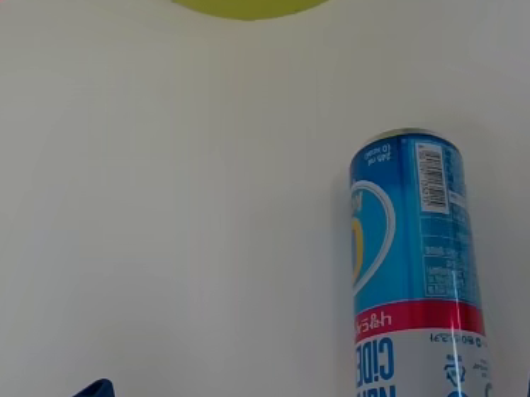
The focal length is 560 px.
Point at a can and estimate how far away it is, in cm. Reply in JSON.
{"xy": [417, 295], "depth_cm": 21.2}
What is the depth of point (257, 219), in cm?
28.5
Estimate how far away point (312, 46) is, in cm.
33.4
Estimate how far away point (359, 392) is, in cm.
21.5
